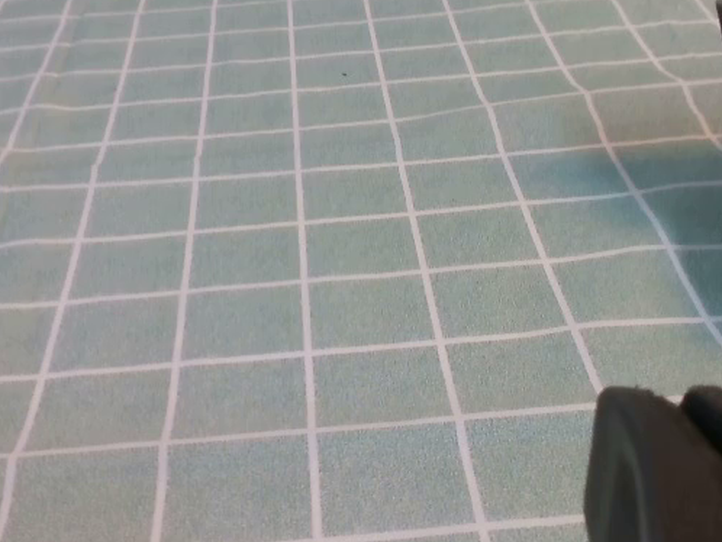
Tell me if the surface at (x=267, y=106) is farther away than the surface at (x=142, y=284). Return a boolean.
True

When you look at this picture and think about how far things are from the camera, which would you say is nearer, the surface at (x=486, y=502) or the surface at (x=411, y=142)?
surface at (x=486, y=502)

How far does the surface at (x=126, y=128) lie from the point of view of this shot (cm)?
45.9

Camera-to-surface at (x=463, y=289) range (cm)?
34.3

